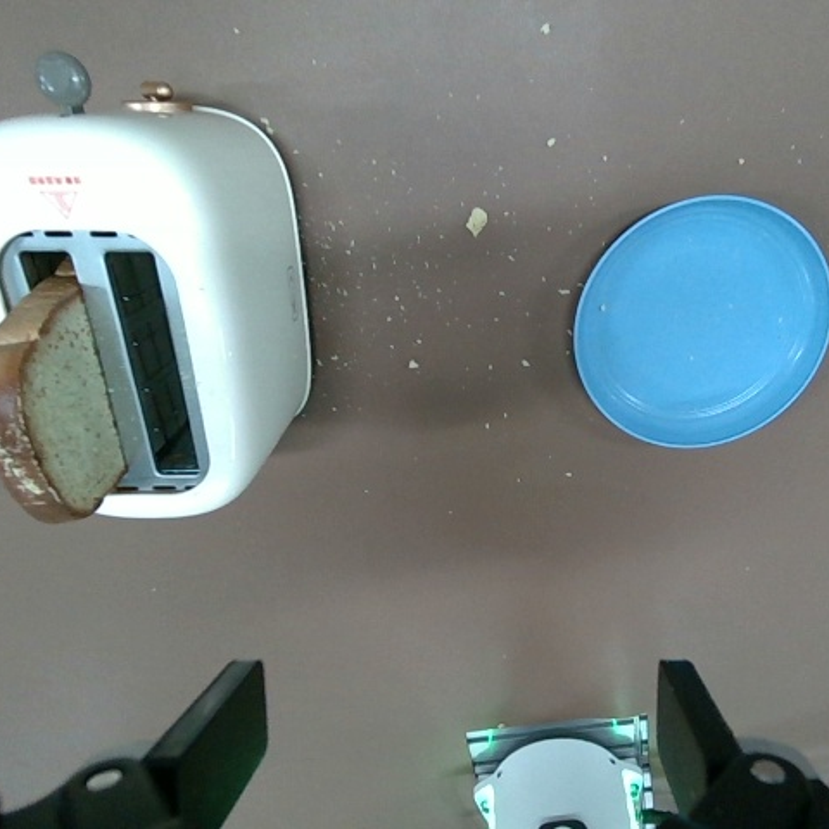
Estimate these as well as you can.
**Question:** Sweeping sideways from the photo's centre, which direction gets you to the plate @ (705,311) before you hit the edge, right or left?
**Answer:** right

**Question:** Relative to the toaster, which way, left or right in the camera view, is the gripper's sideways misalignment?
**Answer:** right

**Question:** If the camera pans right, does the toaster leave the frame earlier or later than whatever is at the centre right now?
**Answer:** earlier

